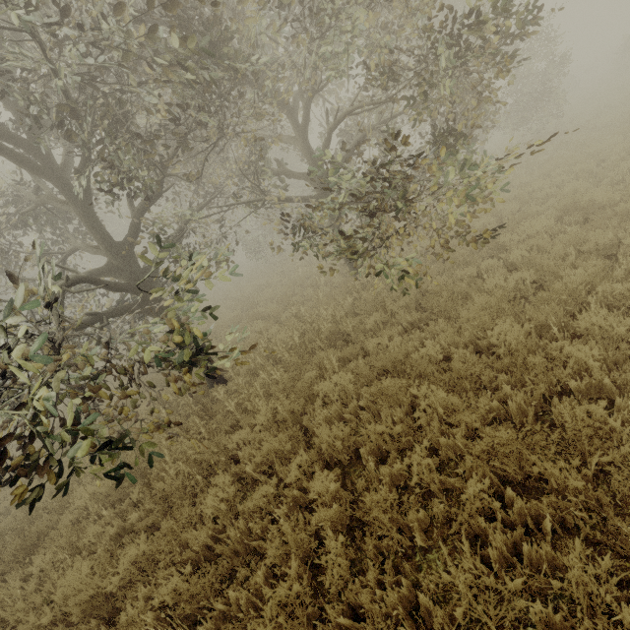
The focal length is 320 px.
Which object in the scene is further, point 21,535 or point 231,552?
point 21,535

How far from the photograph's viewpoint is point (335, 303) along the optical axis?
29.5ft

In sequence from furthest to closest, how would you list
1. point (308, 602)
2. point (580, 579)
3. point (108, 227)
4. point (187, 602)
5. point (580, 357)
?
point (108, 227)
point (580, 357)
point (187, 602)
point (308, 602)
point (580, 579)

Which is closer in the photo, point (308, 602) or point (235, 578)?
point (308, 602)

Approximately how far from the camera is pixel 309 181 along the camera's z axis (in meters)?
9.50

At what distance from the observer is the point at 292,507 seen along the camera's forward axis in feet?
14.2

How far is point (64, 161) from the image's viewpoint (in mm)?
7297

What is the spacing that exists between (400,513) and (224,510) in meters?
2.43

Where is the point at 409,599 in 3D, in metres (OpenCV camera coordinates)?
(0.84, 2.56, 2.82)

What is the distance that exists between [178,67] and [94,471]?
553 cm

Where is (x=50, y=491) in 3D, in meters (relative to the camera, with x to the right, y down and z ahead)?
(-6.58, 4.40, 7.85)

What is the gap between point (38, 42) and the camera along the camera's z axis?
4195 millimetres

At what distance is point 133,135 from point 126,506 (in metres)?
7.10

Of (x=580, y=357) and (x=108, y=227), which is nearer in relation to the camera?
(x=580, y=357)

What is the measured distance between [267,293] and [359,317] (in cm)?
783

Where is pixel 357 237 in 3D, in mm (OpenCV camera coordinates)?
(901, -1625, 6625)

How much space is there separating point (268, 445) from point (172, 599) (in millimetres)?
2036

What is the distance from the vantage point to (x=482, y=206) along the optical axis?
1174 cm

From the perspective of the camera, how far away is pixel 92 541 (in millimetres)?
5406

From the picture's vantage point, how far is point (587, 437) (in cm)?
305

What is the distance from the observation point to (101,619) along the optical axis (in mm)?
4230

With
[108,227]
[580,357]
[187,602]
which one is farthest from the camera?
[108,227]
